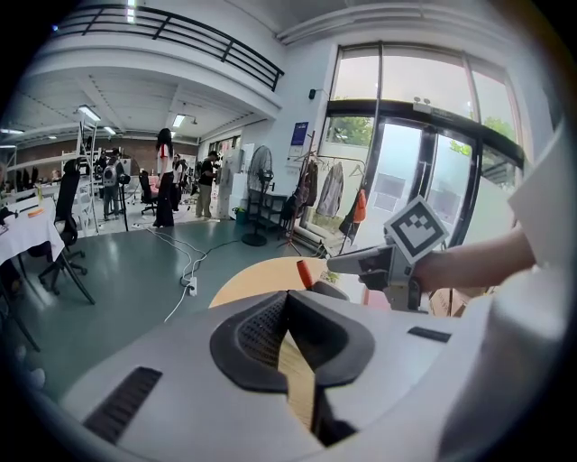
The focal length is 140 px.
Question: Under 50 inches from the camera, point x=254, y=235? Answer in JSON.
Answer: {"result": false}

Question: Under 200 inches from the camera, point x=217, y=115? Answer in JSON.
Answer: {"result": true}

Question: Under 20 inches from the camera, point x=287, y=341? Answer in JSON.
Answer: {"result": true}

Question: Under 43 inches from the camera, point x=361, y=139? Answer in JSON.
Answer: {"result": false}

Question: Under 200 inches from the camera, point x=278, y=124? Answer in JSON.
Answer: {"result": true}

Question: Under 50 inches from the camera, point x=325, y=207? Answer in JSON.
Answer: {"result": false}

